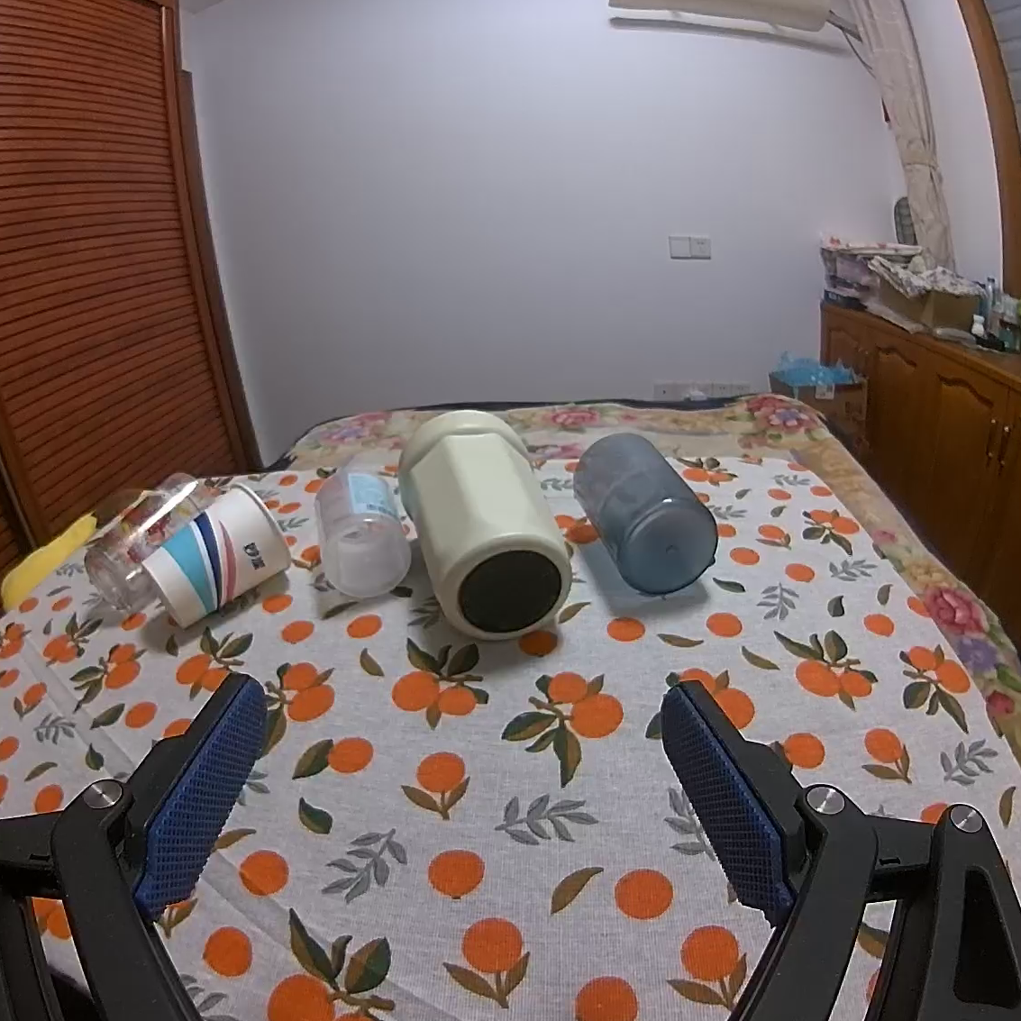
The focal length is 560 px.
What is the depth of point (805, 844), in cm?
6.1
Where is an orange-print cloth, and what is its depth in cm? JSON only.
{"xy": [460, 886], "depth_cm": 17.2}
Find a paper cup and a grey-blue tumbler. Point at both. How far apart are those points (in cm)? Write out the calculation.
Paper cup: pixel (231, 548), depth ≈ 32.3 cm
Grey-blue tumbler: pixel (660, 536), depth ≈ 28.8 cm
Gap in the image plane ≈ 25.1 cm
Depth gap = 32.3 − 28.8 = 3.5 cm
Straight-line distance = √(gap in the image plane² + depth gap²) = √(25.1² + 3.5²) = 25.3 cm
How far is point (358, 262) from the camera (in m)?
2.04
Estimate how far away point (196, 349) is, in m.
1.21
